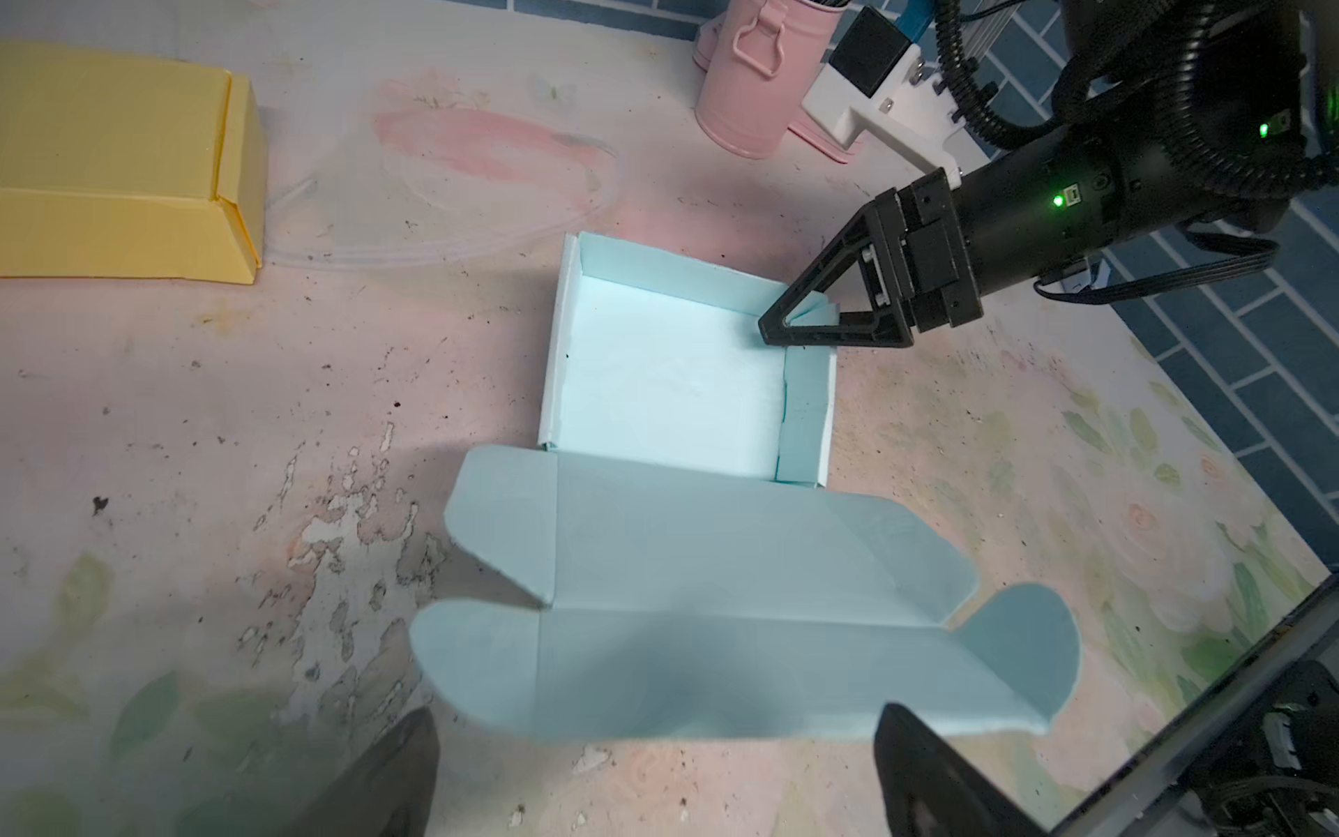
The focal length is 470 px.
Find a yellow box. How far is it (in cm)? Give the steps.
Location: (132, 137)
Edge pixels: (127, 277), (135, 55)
Span in the image = sqrt((135 - 127)**2 + (277 - 55)**2) = 222 px
Real span ~ 11.4 cm
Depth = focal length * real span / span in the image = 470 * 11.4 / 222 = 24.1 cm
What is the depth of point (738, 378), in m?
0.293
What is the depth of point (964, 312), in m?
0.219
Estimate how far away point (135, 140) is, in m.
0.229
